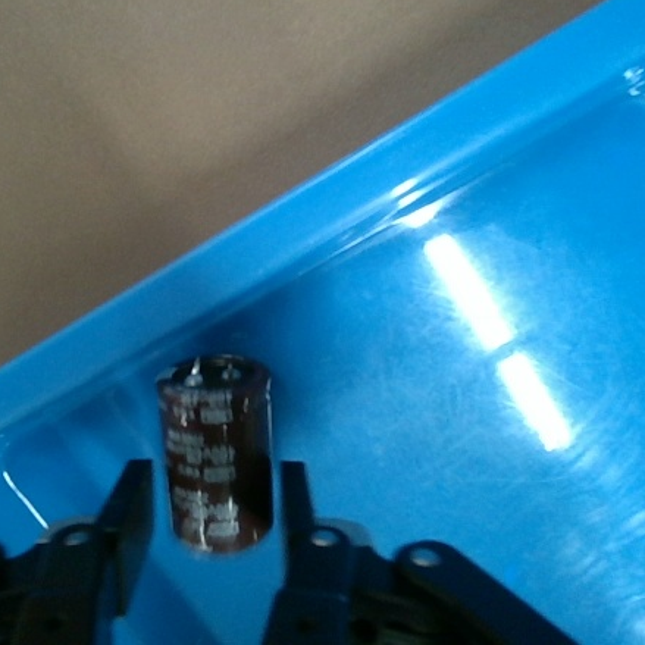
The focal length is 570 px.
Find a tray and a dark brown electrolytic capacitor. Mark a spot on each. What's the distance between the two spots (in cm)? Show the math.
Tray: pixel (539, 232), depth: about 14.6 cm
Dark brown electrolytic capacitor: pixel (215, 454), depth: about 13.2 cm
Difference in the image plane: about 9.8 cm
Depth difference = 14.6 - 13.2 = 1.4 cm
Total distance = sqrt(difference in the image plane^2 + depth difference^2) = sqrt(9.8^2 + 1.4^2) = 9.9 cm
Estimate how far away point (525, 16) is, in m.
0.137
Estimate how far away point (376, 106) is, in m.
0.145
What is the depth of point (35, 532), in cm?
17.7
